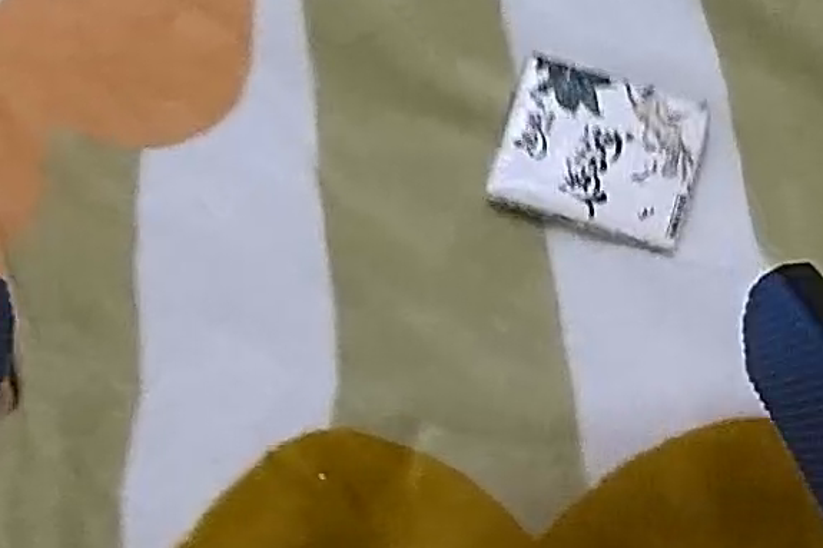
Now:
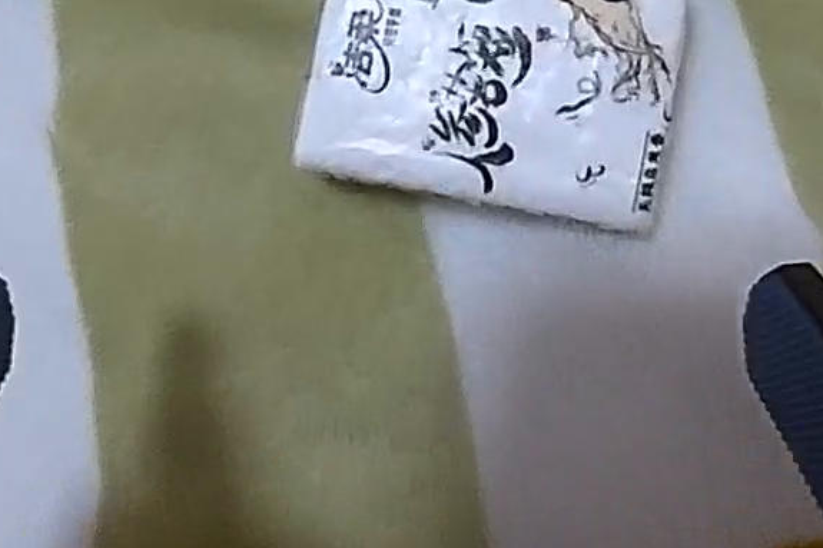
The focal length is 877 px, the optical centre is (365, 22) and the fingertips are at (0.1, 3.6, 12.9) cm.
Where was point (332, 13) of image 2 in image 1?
[517, 112]
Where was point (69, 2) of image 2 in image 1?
[326, 82]
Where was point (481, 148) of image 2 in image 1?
[590, 193]
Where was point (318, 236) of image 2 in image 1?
[485, 238]
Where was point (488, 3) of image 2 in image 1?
[601, 116]
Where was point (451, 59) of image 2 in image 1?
[579, 144]
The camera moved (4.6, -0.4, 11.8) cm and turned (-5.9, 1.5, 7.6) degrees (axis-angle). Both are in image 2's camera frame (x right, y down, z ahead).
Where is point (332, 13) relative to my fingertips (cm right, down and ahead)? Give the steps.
In image 1: (517, 112)
Lens distortion: small
Without the rotation = (517, 112) rotated by (5.9, -1.5, -7.6) degrees = (497, 2)
Parallax in x = 497 - 332 = 165 px
Pixels from centre = 497 - 365 = 132 px
Depth = (focal length * move right - pixels from centre * move ahead) / parallax = (877 * 4.6 - 132 * 11.8) / 165 = (4034.2 - 1557.6) / 165 = 2476.6 / 165 = 15.0 cm
Right of the camera = (x - centre x) * depth / focal length = (332 - 365) * 15.0 / 877 = -0.6 cm
Down from the camera = (y - centre y) * depth / focal length = (13 - 22) * 15.0 / 877 = -0.2 cm
From the fingertips = (right, down, depth) - fingertips = (-0.6, -0.2, 15.0) - (0.1, 3.6, 12.9) = (-0.7, -3.8, 2.1) cm
Would the fingertips close on that exact spot? no
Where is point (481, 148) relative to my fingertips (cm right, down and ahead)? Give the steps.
In image 1: (590, 193)
Lens distortion: too large to triangulate
Estimated depth ≈ 13.9 cm
Right of the camera = (x - centre x) * depth / focal length = (481 - 365) * 13.9 / 877 = 1.8 cm
Down from the camera = (y - centre y) * depth / focal length = (148 - 22) * 13.9 / 877 = 2.0 cm
From the fingertips = (right, down, depth) - fingertips = (1.8, 2.0, 13.9) - (0.1, 3.6, 12.9) = (1.7, -1.6, 1.0) cm
Would the fingertips close on that exact spot? maybe
